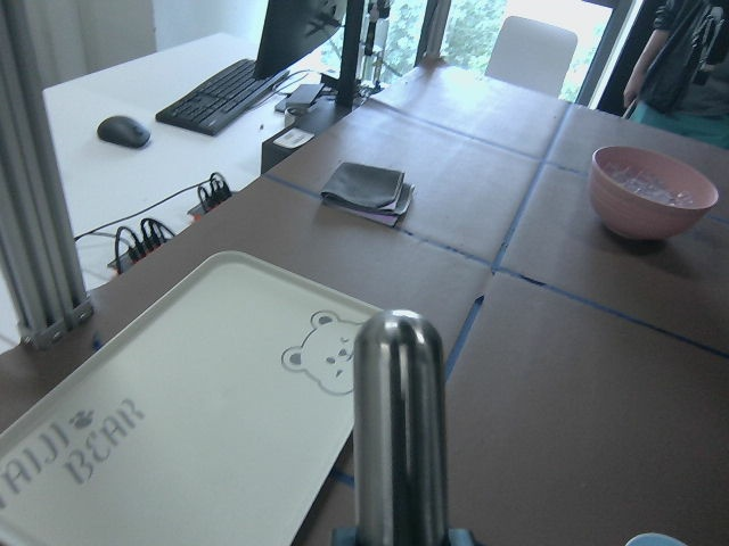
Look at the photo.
From the lens, the surface at [268, 181] is about 79.1 cm away.
The surface at [64, 480] lies at roughly 42.0 cm from the camera.
The Euclidean distance from the surface at [522, 403] to the surface at [547, 209] measures 40.4 cm.
